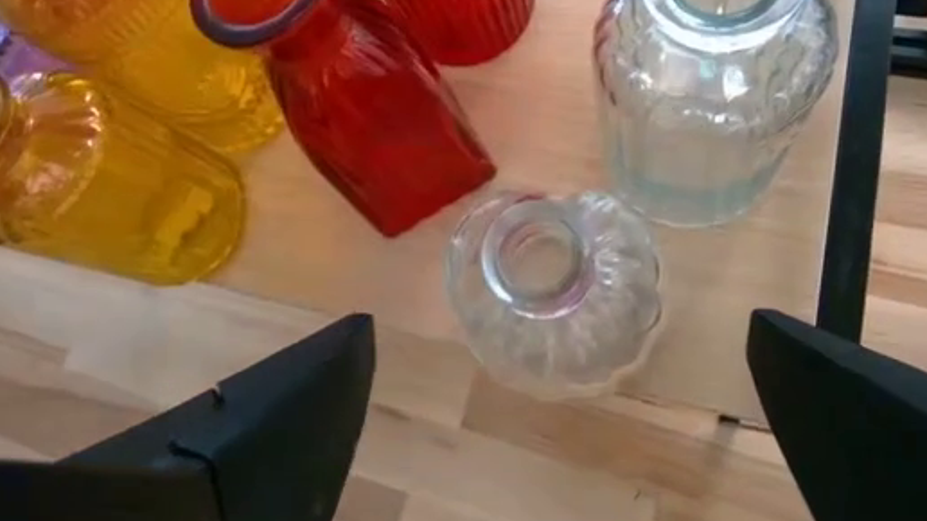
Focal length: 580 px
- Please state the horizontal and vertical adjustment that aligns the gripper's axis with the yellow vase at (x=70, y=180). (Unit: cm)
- left 14.6 cm, up 1.0 cm
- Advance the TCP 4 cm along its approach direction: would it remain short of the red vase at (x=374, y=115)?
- yes
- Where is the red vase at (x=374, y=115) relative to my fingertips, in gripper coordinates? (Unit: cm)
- left 5.1 cm, up 2.9 cm, forward 7.8 cm
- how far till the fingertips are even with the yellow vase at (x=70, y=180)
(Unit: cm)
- 7.6 cm
